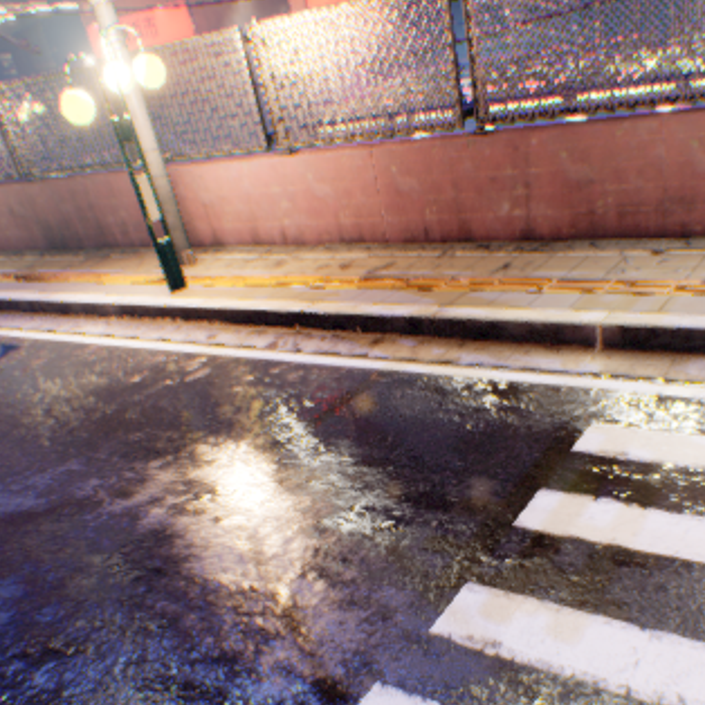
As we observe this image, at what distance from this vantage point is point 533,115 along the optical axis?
6.80 m

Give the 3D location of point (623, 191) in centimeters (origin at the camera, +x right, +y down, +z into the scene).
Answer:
(243, -138, 654)

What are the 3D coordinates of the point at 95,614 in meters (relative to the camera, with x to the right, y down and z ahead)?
(-1.22, 1.26, 3.40)

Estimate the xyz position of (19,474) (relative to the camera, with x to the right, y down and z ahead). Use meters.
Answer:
(-2.25, 0.88, 5.11)

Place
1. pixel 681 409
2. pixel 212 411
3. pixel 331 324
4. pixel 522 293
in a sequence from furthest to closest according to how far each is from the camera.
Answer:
pixel 331 324 > pixel 522 293 > pixel 212 411 > pixel 681 409

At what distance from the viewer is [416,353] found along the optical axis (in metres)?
5.72

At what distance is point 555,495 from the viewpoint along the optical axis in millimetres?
3500

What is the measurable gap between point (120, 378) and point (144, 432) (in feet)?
4.61

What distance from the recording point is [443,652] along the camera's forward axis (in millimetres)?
2641

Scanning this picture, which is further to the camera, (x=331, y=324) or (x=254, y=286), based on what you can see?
(x=254, y=286)

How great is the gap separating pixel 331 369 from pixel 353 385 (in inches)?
17.5

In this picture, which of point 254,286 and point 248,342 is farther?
point 254,286

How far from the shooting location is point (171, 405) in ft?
18.9

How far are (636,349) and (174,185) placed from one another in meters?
6.91

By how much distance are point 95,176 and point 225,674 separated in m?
9.55

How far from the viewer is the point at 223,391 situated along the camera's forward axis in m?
5.82

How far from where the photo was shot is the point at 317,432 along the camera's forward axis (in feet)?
15.7

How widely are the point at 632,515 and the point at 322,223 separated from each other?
6.20 metres

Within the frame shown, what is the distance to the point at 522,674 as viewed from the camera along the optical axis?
2.44 m

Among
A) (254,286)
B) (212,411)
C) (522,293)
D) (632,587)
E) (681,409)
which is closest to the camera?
(632,587)

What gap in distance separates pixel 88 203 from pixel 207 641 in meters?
9.32

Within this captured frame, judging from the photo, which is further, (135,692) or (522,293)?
(522,293)

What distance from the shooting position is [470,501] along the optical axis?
11.8 ft
